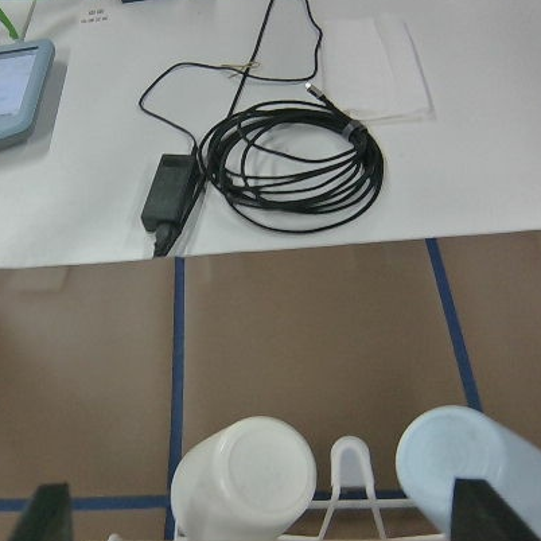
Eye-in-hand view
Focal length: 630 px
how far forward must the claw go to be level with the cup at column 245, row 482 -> That'd be 0.159 meters.
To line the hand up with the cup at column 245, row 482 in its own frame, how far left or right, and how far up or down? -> You'd move 0.005 meters to the right and 0.071 meters down.
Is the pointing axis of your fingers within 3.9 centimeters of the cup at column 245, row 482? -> no
